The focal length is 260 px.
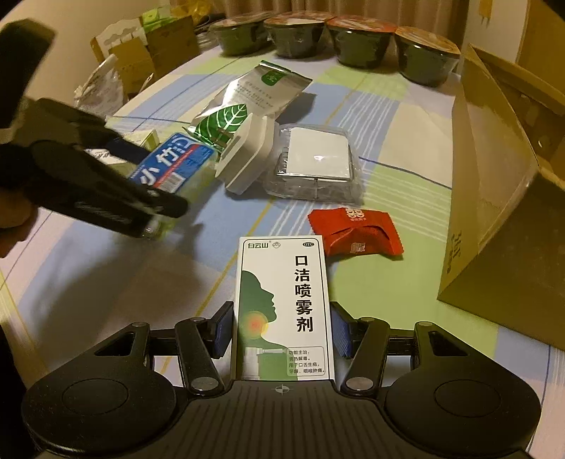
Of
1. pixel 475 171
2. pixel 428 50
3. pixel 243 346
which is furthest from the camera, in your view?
pixel 428 50

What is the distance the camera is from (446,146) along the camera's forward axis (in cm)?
23.5

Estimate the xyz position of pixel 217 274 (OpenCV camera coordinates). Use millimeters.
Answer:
(-41, 20, 173)

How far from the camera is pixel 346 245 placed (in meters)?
0.164

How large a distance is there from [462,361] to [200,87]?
442mm

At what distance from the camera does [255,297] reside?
0.367ft

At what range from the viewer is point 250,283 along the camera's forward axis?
11.6cm

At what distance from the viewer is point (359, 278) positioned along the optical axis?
0.540 feet

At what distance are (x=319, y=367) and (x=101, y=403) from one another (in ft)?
0.258

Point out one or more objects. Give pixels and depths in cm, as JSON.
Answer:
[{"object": "open cardboard box", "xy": [501, 198], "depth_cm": 8.7}, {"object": "red candy wrapper", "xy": [357, 230], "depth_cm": 16.1}, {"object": "plastic bag", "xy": [102, 88], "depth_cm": 70.2}]

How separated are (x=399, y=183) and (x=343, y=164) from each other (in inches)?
2.40

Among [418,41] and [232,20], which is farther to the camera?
[232,20]

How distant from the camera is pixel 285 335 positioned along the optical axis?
0.336ft

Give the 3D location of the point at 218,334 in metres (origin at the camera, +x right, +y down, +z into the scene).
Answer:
(-0.022, 0.032, 0.090)

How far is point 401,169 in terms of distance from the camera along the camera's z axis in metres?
0.217

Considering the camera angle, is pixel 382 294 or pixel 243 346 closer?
pixel 243 346

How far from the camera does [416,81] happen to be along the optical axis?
32.1 cm

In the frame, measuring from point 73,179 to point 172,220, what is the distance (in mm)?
101
